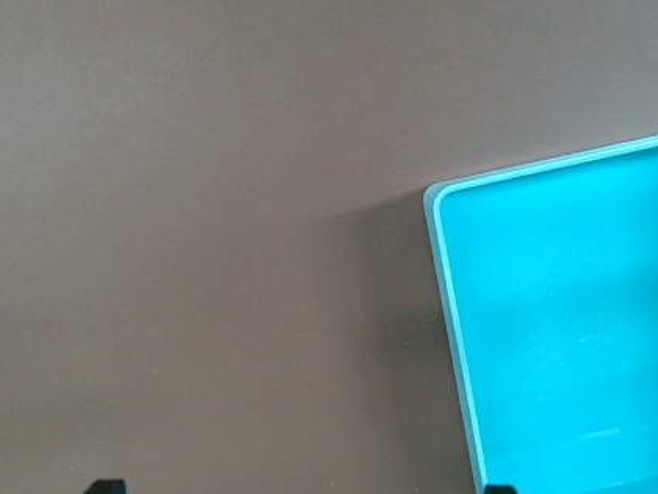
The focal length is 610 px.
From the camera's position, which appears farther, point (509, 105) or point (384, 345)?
point (384, 345)

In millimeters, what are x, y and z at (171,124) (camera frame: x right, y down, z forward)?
(-118, -92, 466)

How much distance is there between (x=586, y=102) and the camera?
469mm

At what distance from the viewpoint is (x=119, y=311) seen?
0.490 meters

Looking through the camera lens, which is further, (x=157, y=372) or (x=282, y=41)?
(x=157, y=372)

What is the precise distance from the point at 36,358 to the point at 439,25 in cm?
41.2

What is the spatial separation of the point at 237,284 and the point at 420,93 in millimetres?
207

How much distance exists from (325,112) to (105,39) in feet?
0.551

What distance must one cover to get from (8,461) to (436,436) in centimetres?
36.5

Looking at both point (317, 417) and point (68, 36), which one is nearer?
point (68, 36)

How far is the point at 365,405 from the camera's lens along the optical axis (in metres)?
0.510

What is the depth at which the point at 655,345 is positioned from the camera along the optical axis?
1.656 ft

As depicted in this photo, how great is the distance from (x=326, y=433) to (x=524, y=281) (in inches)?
8.27

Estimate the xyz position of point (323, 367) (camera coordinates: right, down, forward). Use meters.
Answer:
(-0.004, 0.101, 0.503)

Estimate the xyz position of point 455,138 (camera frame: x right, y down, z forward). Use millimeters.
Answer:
(98, -84, 472)

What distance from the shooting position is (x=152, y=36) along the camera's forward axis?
0.455 meters

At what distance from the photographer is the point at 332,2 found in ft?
1.486

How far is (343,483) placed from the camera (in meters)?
0.522

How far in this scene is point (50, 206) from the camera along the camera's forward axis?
0.475m

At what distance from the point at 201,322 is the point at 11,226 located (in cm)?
16.2

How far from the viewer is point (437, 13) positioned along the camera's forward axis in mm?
456
